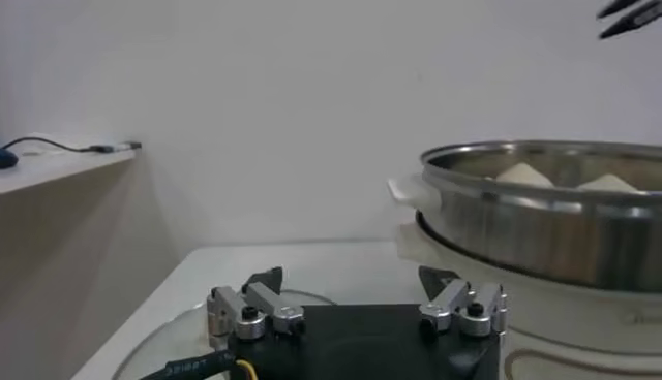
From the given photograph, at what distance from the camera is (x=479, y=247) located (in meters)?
0.296

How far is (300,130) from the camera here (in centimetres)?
65.3

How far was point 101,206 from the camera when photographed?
0.692 m

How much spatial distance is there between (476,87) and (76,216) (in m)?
0.840

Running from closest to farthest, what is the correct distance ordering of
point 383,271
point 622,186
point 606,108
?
point 622,186
point 383,271
point 606,108

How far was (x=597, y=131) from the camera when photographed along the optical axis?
2.147 ft

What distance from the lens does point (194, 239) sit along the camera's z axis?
0.710 meters

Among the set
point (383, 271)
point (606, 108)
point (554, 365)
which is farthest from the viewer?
point (606, 108)

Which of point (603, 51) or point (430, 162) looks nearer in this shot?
point (430, 162)

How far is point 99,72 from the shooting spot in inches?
24.70

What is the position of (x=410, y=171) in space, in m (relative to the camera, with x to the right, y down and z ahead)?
(0.150, -0.042, 0.672)

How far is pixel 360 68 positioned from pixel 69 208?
2.138ft

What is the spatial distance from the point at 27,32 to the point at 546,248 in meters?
0.866

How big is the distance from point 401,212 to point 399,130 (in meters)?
0.165

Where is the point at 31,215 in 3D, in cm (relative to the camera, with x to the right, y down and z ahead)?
(-62.8, 4.6, 69.7)

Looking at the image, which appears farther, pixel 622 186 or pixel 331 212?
pixel 331 212

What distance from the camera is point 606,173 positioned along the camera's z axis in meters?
0.427

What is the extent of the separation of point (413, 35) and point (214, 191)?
0.480 m

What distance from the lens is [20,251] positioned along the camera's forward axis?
2.353 ft

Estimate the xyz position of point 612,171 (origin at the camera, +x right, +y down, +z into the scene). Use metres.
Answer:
(0.349, -0.027, 0.421)

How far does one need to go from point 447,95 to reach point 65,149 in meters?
0.688

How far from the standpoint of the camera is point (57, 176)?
1.565 ft

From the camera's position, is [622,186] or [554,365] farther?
[622,186]
